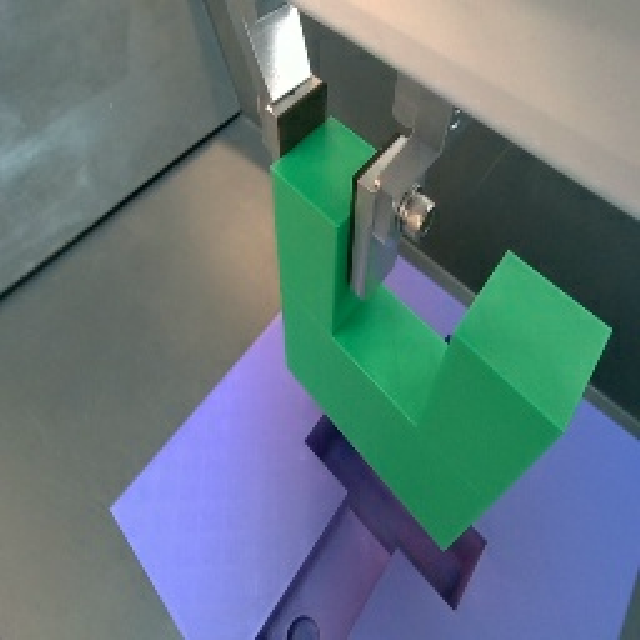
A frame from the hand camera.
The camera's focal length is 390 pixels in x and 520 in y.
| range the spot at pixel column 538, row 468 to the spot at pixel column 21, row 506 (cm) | 34.9 |
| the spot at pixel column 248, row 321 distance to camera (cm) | 34.6 |
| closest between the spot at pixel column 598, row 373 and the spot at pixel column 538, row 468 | spot at pixel column 538, row 468 |
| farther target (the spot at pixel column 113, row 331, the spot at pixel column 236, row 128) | spot at pixel column 236, row 128 |
